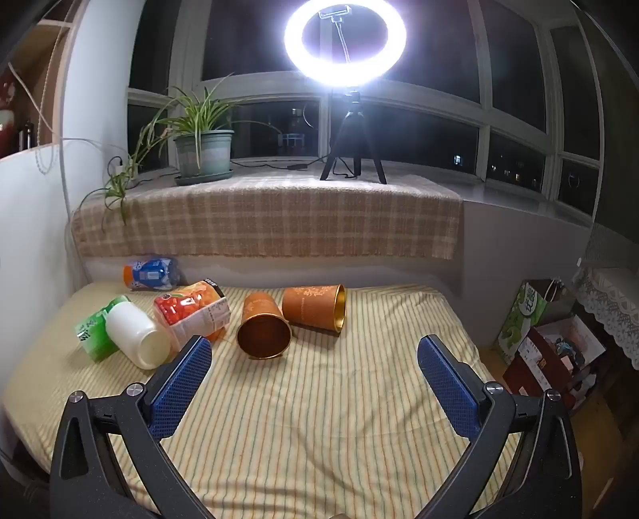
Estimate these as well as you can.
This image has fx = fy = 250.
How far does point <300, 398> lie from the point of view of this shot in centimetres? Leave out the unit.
25.8
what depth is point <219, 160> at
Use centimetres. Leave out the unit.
49.3
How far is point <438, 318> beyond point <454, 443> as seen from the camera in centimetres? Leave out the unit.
19.7
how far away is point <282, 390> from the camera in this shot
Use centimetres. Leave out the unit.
26.7
